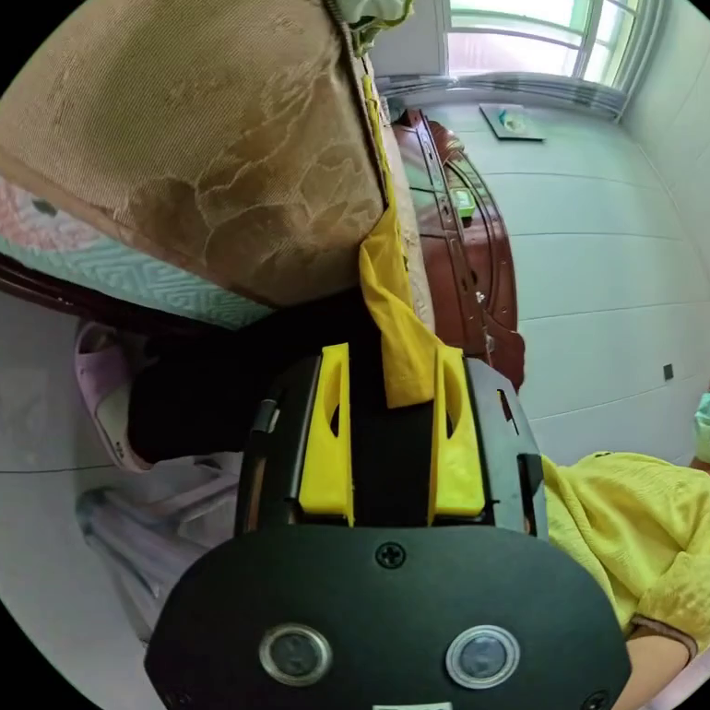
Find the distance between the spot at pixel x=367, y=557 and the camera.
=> ~4.6 cm
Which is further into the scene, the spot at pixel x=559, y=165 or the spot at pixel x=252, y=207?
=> the spot at pixel x=559, y=165
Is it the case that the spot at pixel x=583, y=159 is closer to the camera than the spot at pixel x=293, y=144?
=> no
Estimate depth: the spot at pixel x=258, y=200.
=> ~15.0 cm
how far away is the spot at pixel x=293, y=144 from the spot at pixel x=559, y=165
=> ~227.1 cm
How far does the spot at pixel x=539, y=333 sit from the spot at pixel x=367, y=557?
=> ~151.5 cm
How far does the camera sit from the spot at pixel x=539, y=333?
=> ~117.6 cm
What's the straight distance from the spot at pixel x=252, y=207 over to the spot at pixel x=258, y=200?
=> ~0.7 cm
